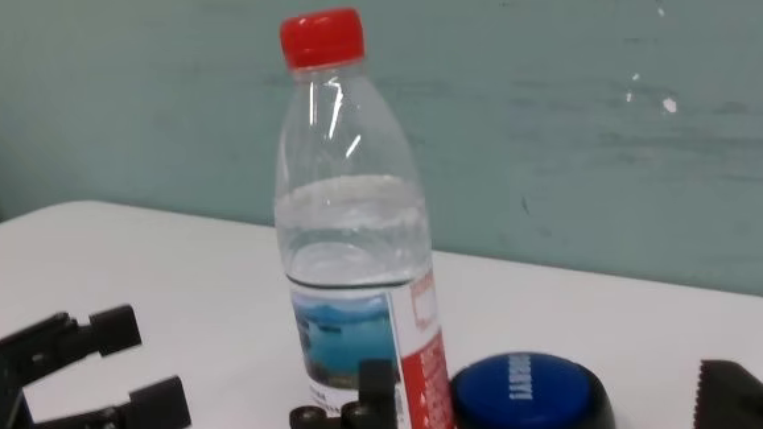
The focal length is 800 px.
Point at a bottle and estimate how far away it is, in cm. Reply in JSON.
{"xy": [350, 203], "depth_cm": 30.6}
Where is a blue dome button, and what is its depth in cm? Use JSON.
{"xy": [512, 394], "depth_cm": 38.6}
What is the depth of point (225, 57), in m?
0.749
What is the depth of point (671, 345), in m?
0.486
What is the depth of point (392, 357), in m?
0.324
